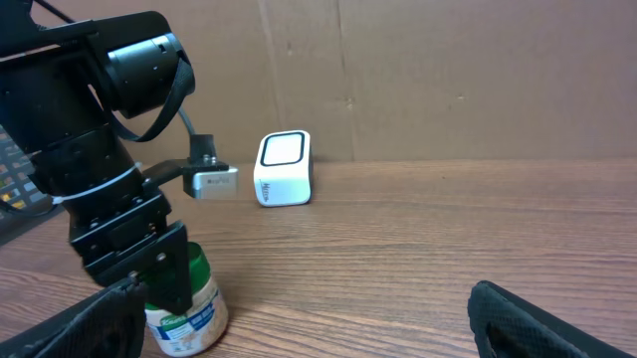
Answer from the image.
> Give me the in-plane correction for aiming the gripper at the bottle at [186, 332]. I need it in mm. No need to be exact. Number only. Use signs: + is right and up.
[-113, -167]
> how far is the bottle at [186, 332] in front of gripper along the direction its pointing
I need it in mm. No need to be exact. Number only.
125
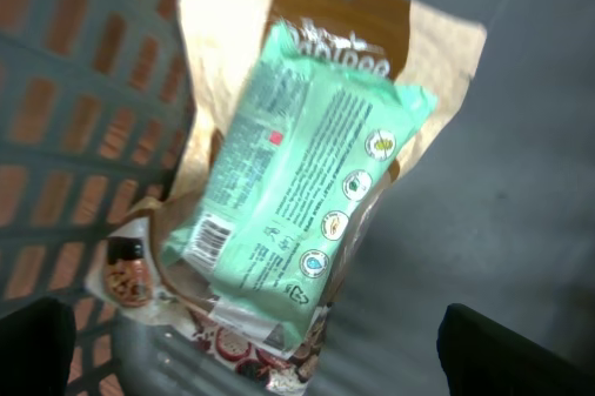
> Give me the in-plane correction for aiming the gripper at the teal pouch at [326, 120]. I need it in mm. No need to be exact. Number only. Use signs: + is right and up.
[32, 25]
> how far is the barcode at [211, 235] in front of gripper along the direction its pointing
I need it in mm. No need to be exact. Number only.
77
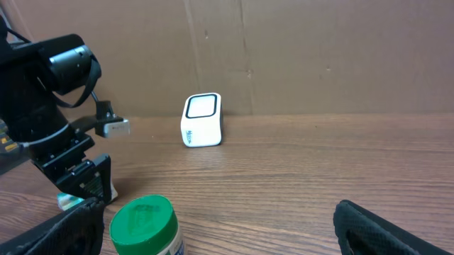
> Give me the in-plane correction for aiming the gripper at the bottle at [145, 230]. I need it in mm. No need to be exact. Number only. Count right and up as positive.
[-77, -112]
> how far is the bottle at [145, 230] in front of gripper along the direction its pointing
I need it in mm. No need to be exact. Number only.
87
